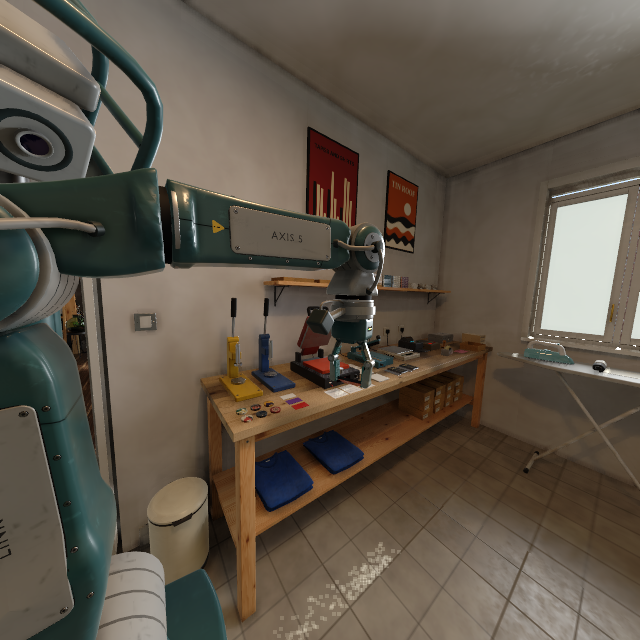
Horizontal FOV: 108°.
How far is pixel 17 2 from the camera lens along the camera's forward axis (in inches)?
32.23

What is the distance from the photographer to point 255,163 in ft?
4.480

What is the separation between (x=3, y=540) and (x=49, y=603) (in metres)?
0.059

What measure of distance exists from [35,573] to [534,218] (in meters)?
3.055

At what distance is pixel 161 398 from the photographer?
1.211 meters

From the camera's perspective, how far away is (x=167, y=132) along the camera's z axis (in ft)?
3.630

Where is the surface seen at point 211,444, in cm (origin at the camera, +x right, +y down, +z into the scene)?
(-61.5, 70.5, 130.9)

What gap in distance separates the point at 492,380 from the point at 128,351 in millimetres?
3024

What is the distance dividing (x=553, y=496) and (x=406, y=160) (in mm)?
2908

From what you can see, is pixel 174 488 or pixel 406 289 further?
pixel 406 289

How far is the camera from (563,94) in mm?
1523

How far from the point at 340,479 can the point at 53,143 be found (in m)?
1.589

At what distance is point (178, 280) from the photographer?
1.199m

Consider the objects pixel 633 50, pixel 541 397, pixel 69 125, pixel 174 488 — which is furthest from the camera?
pixel 541 397

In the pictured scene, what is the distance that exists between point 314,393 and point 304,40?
186.9 centimetres

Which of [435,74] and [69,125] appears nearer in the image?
[69,125]

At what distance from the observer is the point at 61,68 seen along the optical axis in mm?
223

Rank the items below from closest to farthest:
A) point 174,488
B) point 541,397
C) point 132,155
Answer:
point 132,155
point 174,488
point 541,397

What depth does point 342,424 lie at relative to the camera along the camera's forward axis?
6.164ft

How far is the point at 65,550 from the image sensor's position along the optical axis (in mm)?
170

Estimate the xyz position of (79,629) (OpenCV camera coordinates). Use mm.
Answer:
(-184, 236, 176)

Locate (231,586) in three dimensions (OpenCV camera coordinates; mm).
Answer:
(-408, 1230, 1066)

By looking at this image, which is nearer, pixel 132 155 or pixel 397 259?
pixel 132 155
